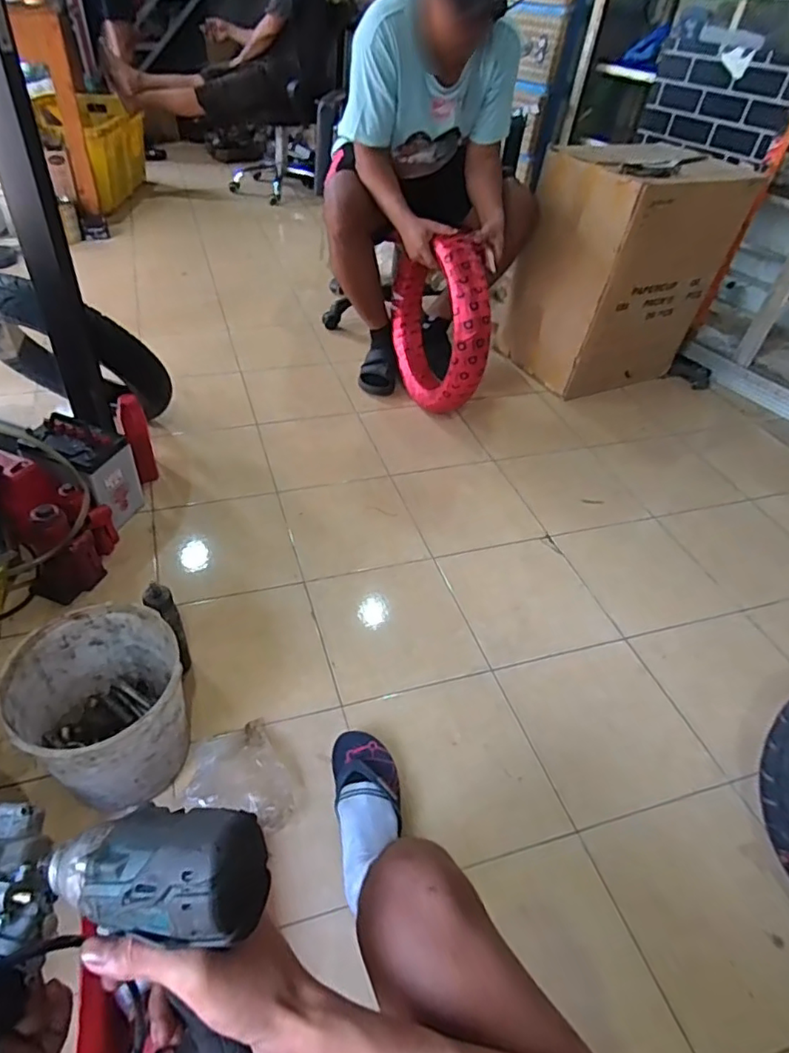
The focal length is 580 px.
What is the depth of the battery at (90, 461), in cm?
127.7
